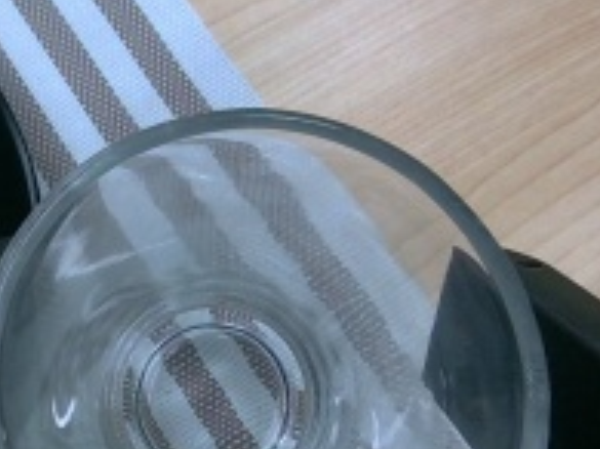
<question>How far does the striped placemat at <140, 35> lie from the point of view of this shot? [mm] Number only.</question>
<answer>219</answer>
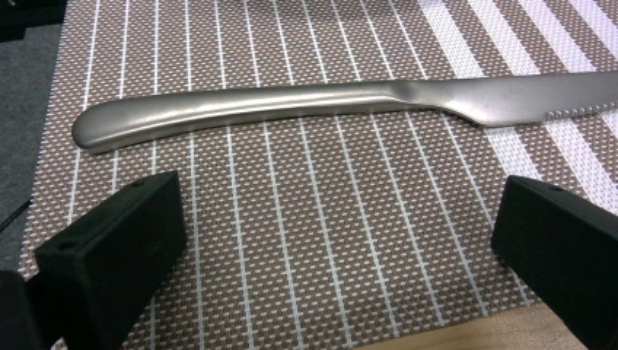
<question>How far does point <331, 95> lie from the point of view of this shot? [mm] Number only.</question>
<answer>112</answer>
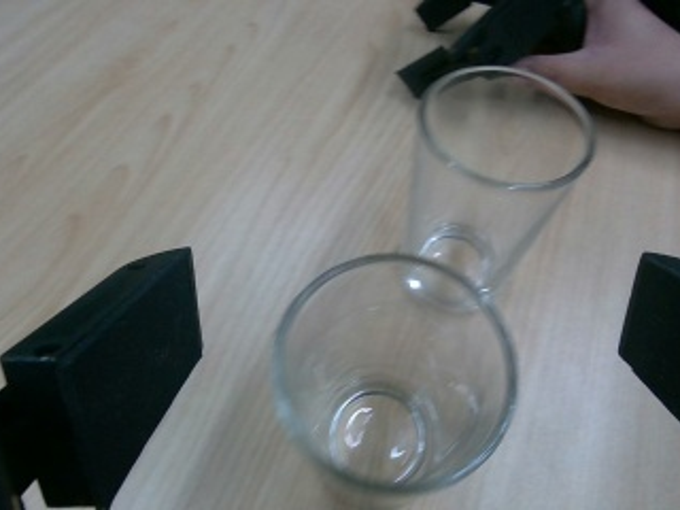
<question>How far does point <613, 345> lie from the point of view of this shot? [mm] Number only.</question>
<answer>229</answer>
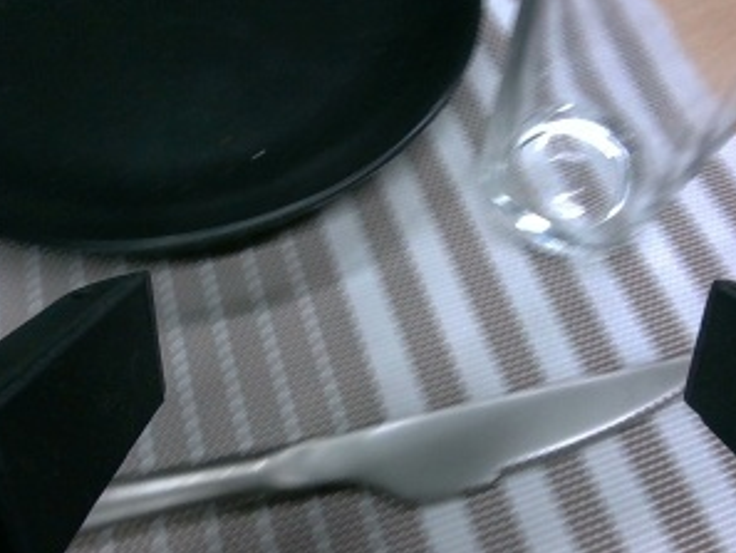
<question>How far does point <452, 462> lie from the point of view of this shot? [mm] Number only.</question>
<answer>137</answer>
